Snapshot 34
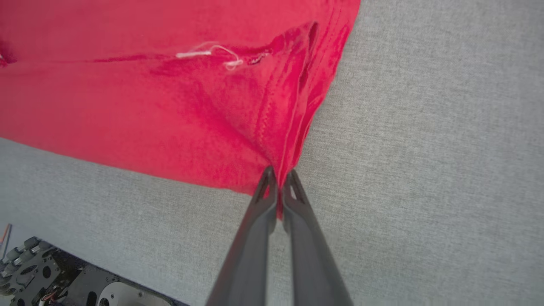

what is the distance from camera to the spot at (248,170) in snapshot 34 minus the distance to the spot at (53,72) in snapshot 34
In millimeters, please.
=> -32
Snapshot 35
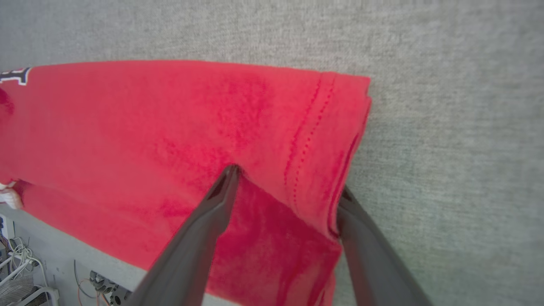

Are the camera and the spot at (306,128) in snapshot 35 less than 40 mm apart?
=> no
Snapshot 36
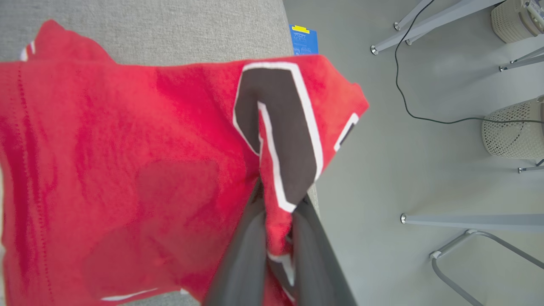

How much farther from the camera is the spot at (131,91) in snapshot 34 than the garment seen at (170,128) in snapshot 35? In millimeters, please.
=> 45
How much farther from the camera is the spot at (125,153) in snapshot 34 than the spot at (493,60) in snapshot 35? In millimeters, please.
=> 96
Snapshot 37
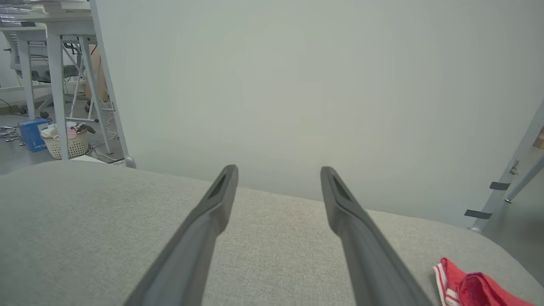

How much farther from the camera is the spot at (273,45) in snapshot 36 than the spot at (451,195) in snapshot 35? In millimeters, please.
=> 160
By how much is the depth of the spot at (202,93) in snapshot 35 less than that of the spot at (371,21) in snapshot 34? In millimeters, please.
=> 44
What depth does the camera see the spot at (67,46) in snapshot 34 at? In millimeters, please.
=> 178
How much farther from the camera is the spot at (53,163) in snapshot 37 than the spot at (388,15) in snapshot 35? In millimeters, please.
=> 447
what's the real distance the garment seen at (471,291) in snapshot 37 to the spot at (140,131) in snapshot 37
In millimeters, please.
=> 920
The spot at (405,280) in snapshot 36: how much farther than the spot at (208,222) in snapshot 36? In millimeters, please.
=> 887
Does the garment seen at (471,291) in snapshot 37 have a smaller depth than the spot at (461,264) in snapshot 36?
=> yes
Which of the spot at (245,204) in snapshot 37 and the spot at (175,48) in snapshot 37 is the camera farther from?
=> spot at (175,48) in snapshot 37
